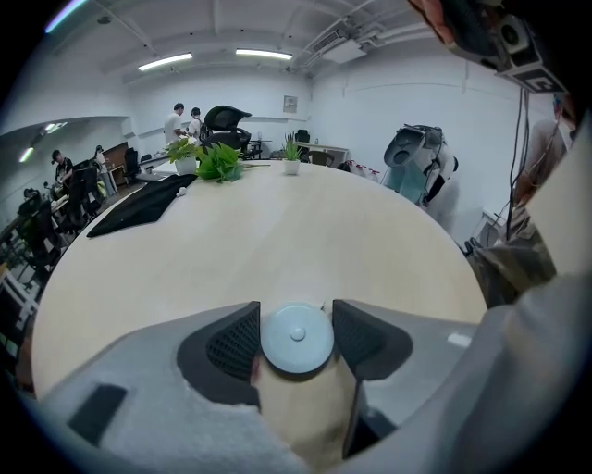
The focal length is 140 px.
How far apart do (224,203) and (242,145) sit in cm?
78.2

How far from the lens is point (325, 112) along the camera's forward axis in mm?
3208

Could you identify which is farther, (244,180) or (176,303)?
(244,180)

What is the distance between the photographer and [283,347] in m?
0.074

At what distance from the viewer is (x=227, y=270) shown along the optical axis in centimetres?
13.6

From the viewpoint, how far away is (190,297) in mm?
106

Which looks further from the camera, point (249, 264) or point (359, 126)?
point (359, 126)

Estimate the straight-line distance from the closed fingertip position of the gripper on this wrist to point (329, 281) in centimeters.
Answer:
3.5

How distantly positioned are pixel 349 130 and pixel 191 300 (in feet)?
12.343

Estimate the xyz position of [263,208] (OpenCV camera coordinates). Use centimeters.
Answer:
(-6.0, -4.4, 25.0)

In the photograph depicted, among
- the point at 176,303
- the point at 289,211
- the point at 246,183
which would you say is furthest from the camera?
the point at 246,183

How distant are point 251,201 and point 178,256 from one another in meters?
0.169

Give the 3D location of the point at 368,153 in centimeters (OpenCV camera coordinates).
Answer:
(143.5, -157.8, 237.4)

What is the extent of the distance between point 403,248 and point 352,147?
336.3 centimetres

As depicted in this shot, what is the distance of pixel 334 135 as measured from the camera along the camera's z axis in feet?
10.333

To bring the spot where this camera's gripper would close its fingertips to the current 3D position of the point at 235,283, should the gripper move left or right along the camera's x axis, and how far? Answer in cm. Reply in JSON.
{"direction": "left", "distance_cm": 6.7}

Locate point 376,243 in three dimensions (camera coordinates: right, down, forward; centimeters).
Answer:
(11.8, 1.5, 18.7)

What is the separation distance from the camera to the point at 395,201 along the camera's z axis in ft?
1.113

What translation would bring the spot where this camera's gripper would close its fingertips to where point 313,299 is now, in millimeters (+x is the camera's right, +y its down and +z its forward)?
(7, 6, 8)

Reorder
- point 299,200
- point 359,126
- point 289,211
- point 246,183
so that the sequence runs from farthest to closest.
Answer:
point 359,126, point 246,183, point 299,200, point 289,211

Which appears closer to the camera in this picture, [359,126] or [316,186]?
[316,186]

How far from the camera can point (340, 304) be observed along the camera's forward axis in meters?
0.088

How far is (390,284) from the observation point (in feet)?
0.425

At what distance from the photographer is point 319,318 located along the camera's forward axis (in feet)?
0.279

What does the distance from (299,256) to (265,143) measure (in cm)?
506.5

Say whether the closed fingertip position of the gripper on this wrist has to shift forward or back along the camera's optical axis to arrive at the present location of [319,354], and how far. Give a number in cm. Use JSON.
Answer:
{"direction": "back", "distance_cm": 3.9}

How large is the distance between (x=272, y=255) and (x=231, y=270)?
48mm
